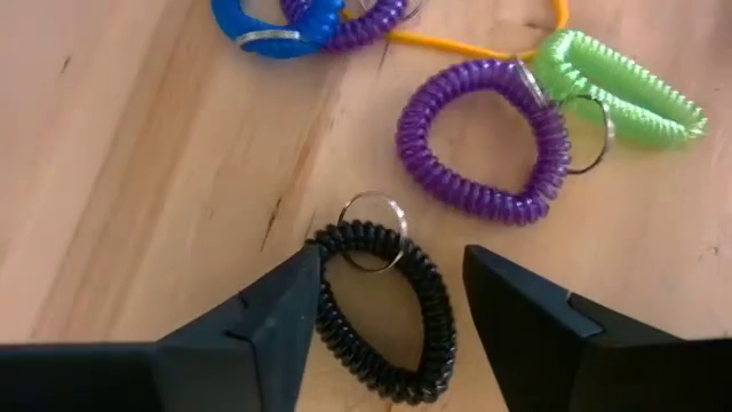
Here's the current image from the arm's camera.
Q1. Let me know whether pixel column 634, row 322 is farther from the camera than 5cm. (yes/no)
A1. yes

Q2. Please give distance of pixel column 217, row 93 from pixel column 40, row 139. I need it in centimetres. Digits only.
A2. 6.4

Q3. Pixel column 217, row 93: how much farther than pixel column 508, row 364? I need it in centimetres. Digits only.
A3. 4.8

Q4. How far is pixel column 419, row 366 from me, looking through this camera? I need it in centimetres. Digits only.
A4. 11.2

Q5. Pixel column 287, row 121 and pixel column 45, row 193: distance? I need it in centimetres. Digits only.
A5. 8.7

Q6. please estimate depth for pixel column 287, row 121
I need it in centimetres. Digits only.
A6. 12.8

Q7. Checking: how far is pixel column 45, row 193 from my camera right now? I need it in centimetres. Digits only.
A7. 12.6

